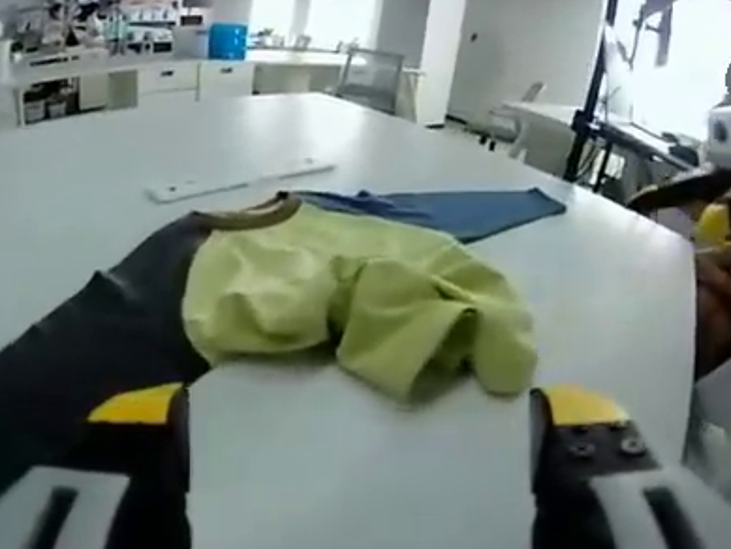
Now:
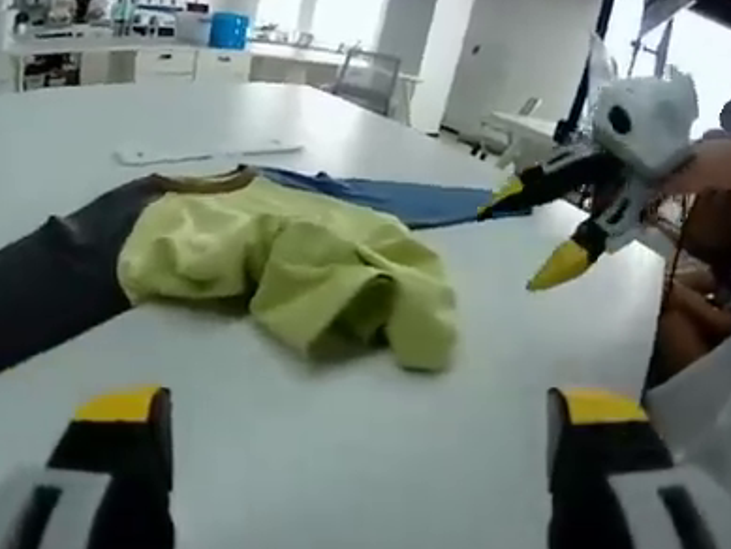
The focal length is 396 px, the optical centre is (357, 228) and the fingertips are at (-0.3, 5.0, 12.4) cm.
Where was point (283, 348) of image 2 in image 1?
[379, 393]
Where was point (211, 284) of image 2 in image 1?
[296, 337]
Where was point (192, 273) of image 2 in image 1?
[277, 329]
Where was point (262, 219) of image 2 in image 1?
[335, 261]
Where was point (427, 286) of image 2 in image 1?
[506, 313]
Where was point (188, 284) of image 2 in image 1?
[273, 340]
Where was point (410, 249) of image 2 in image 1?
[477, 272]
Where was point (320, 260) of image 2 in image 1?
[402, 299]
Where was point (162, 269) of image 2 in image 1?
[240, 326]
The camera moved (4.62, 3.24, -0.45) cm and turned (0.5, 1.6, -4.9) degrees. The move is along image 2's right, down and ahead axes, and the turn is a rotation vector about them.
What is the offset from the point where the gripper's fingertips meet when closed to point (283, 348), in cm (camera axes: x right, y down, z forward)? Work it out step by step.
Match in image 1: (379, 393)
Lens distortion: small
With the camera's turn undone = (379, 393) rotated by (-0.5, -1.6, 4.9) degrees = (354, 398)
Parallax in x = 354 - 283 = 71 px
Pixels from centre = 354 - 357 = -3 px
Depth = (focal length · move right - pixels from centre · move ahead) / parallax = (396 · 4.62 - (-3) · (-0.45)) / 71 = (1829.52 - 1.35) / 71 = 1828.17 / 71 = 25.7 cm
Right of the camera ≈ -5.0 cm
Down from the camera ≈ 8.2 cm
Offset = (right, down, depth) - fingertips = (-5.0, 8.2, 25.7) - (-0.3, 5.0, 12.4) = (-4.7, 3.2, 13.3) cm
Between the fingers? no
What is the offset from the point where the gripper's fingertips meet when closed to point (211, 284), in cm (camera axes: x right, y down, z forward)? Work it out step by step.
Match in image 1: (296, 337)
Lens distortion: too large to triangulate
Depth by eye ≈ 26.1 cm
Right of the camera ≈ -10.1 cm
Down from the camera ≈ 3.9 cm
Offset = (right, down, depth) - fingertips = (-10.1, 3.9, 26.1) - (-0.3, 5.0, 12.4) = (-9.8, -1.1, 13.7) cm
Between the fingers? no
